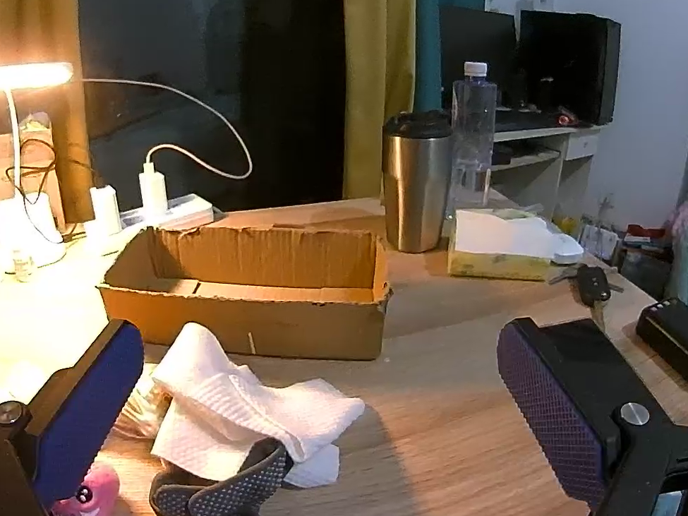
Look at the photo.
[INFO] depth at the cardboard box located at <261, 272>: 47 cm
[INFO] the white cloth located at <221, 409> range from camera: 23 cm
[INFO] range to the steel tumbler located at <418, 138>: 48 cm
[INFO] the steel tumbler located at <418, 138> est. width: 8 cm
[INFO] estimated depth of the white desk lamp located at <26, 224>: 49 cm
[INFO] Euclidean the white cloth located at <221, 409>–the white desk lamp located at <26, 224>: 44 cm
